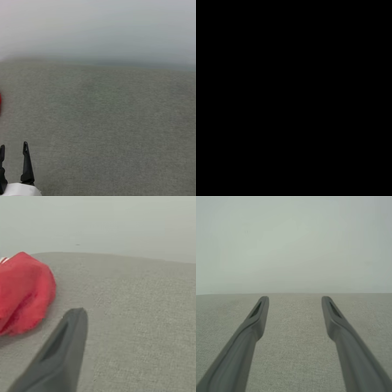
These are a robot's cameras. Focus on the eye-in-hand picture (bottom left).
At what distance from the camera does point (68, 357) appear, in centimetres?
About 8.8 centimetres.
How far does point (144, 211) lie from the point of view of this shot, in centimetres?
About 66.8 centimetres.
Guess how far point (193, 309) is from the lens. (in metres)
About 0.351 metres.
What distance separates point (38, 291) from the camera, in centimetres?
About 36.9 centimetres.
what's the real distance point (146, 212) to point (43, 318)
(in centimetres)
About 39.8 centimetres.
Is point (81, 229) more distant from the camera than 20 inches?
Yes.
